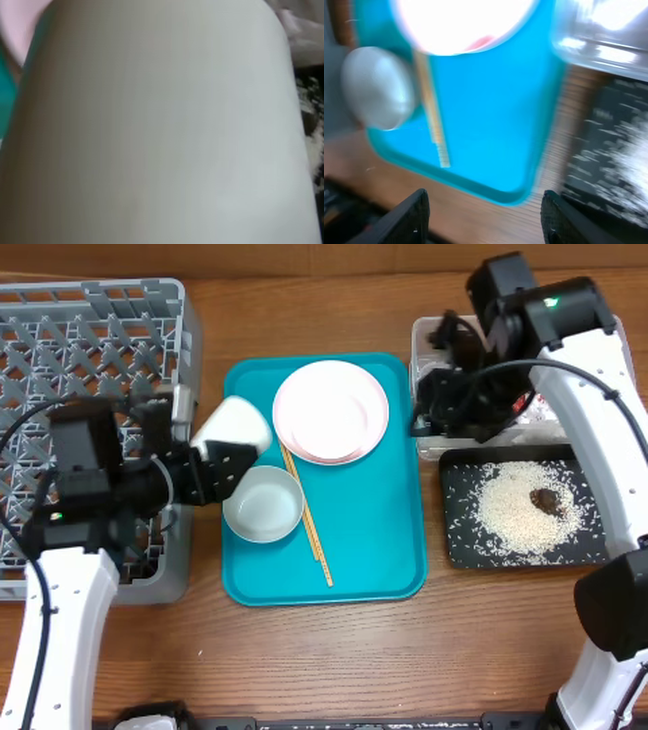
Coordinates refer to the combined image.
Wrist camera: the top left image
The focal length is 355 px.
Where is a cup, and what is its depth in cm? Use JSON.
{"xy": [159, 131], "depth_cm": 6.1}
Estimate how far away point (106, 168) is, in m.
0.058
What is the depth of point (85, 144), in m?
0.061
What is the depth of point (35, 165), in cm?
6.3
